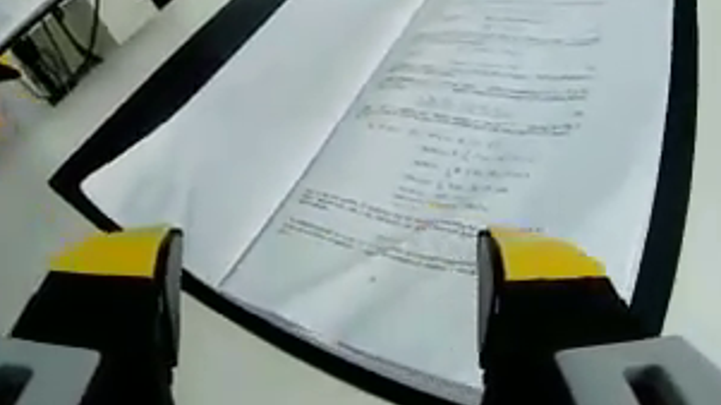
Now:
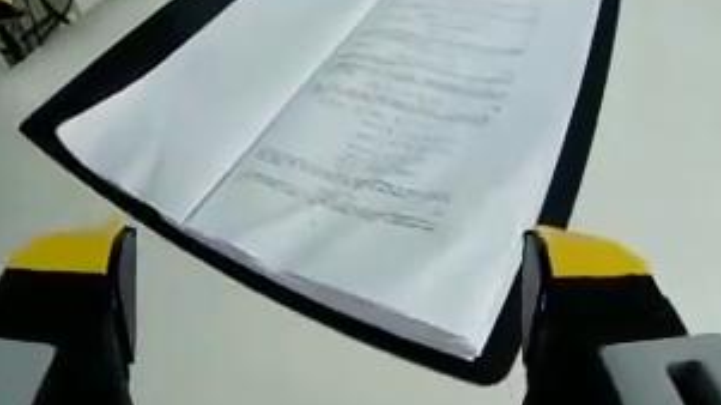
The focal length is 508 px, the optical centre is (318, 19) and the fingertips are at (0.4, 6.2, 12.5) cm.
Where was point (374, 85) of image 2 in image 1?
[431, 100]
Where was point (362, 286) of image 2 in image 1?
[435, 356]
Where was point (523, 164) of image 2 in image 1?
[619, 179]
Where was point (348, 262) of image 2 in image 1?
[416, 326]
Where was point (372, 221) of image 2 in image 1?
[442, 272]
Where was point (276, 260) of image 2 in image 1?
[331, 329]
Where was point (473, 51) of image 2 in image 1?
[540, 46]
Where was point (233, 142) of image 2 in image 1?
[273, 185]
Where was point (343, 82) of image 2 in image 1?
[394, 101]
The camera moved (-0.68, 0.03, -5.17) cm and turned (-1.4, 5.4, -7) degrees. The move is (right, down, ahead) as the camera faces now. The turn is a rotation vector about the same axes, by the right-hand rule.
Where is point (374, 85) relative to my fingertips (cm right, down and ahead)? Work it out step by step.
Match in image 1: (431, 100)
Lens distortion: too large to triangulate
Depth by eye: about 34.2 cm
Right of the camera = (x - centre x) * depth / focal length = (374 - 318) * 34.2 / 508 = 3.8 cm
Down from the camera = (y - centre y) * depth / focal length = (85 - 19) * 34.2 / 508 = 4.4 cm
Offset = (right, down, depth) - fingertips = (3.8, 4.4, 34.2) - (0.4, 6.2, 12.5) = (3.4, -1.8, 21.7) cm
If I closed now, would that point be between the fingertips? no
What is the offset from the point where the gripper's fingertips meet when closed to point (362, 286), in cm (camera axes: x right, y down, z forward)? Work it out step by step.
Match in image 1: (435, 356)
Lens distortion: too large to triangulate
Depth by eye: about 20.6 cm
Right of the camera: about 2.0 cm
Down from the camera: about 12.1 cm
Offset = (right, down, depth) - fingertips = (2.0, 12.1, 20.6) - (0.4, 6.2, 12.5) = (1.6, 5.9, 8.1) cm
If I closed now, would that point be between the fingertips? no
